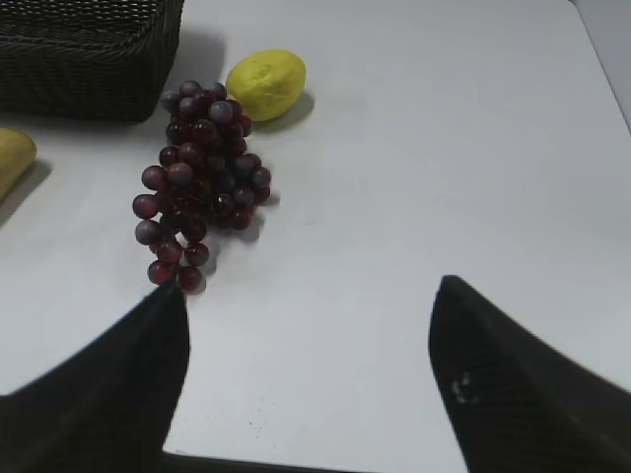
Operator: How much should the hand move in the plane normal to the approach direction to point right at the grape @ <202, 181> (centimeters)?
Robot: left 7.7 cm, down 4.9 cm
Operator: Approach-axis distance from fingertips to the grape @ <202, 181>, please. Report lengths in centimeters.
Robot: 23.7 cm
